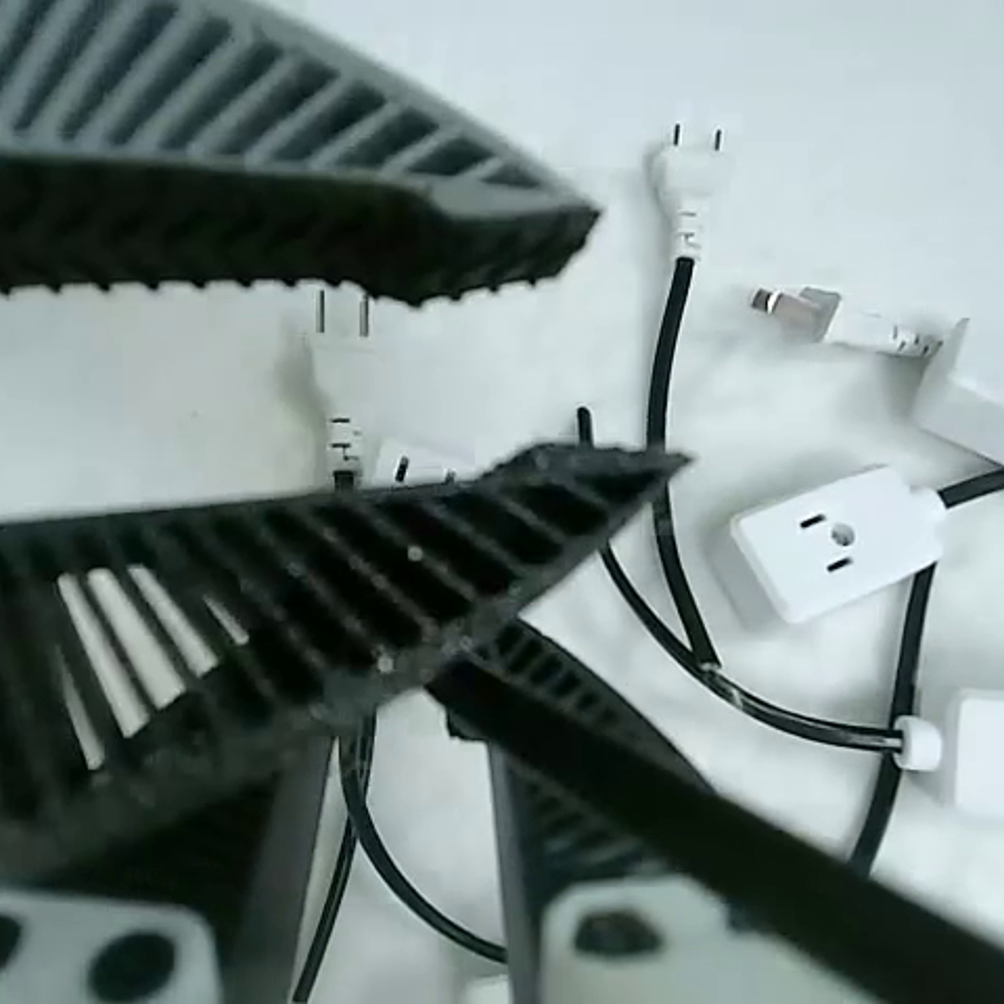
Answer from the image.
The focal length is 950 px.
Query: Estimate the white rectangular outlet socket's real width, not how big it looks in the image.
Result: 28 mm
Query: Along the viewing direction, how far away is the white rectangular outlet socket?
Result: 227 mm
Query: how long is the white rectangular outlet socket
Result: 57 mm
